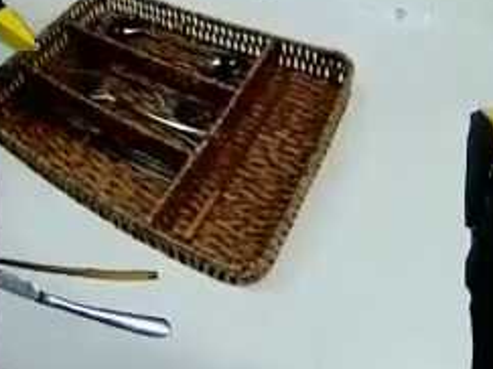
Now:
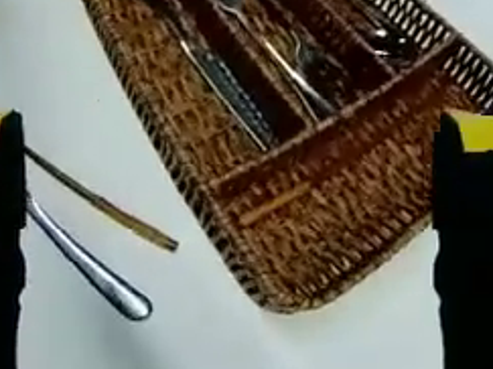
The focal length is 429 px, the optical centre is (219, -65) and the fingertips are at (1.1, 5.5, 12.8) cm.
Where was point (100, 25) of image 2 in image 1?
[17, 151]
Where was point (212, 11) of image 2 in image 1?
[88, 105]
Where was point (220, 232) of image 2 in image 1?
[175, 250]
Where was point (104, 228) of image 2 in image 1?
[100, 288]
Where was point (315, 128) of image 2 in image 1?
[195, 152]
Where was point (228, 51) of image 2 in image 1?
[114, 128]
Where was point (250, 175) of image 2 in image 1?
[171, 203]
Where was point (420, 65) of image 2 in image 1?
[254, 73]
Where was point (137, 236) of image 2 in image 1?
[124, 282]
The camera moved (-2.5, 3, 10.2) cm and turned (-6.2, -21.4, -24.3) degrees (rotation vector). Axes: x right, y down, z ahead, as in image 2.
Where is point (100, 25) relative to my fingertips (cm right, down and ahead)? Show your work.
Match in image 1: (17, 151)
Lens distortion: too large to triangulate
Estimated depth: about 33.3 cm
Right of the camera: about -9.6 cm
Down from the camera: about 7.3 cm
From the fingertips = (right, down, depth) - fingertips = (-9.6, 7.3, 33.3) - (1.1, 5.5, 12.8) = (-10.7, 1.8, 20.5) cm
Between the fingers? no
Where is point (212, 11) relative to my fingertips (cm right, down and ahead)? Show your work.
Match in image 1: (88, 105)
Lens distortion: too large to triangulate
Estimated depth: about 34.0 cm
Right of the camera = (x - centre x) * depth / focal length = (212 - 219) * 34.0 / 429 = -0.6 cm
Down from the camera = (y - centre y) * depth / focal length = (11 - (-65)) * 34.0 / 429 = 6.0 cm
From the fingertips = (right, down, depth) - fingertips = (-0.6, 6.0, 34.0) - (1.1, 5.5, 12.8) = (-1.7, 0.5, 21.2) cm
Between the fingers? no
